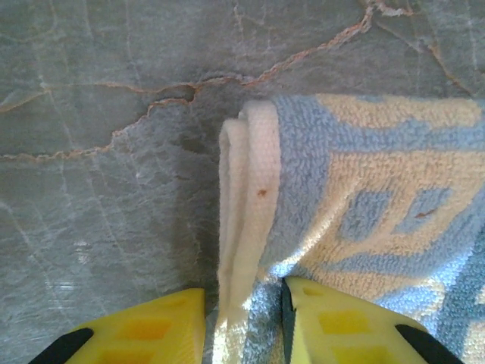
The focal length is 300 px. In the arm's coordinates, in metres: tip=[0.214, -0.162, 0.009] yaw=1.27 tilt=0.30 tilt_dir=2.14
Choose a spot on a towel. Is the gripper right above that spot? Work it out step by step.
Towel: pixel (364, 190)
Going straight down, the gripper lands at: (242, 293)
Error right in the image ≈ 0.031 m
Error up in the image ≈ 0.034 m
Image right, in the arm's axes = (cos(yaw), sin(yaw)) = (cos(1.27), sin(1.27)) = (0.296, 0.955)
Image up, in the arm's axes = (-sin(yaw), cos(yaw)) = (-0.955, 0.296)
Move = error right * image right + error up * image up = 0.031 * (0.296, 0.955) + 0.034 * (-0.955, 0.296) = (-0.023, 0.040) m
New position = tip + move = (0.214, -0.162) + (-0.023, 0.040) = (0.191, -0.122) m
Distance to move = sqrt((-0.023)^2 + 0.040^2) = 0.046 m
Lined up (within 0.02 m)? 0.046 >= 0.02, so no
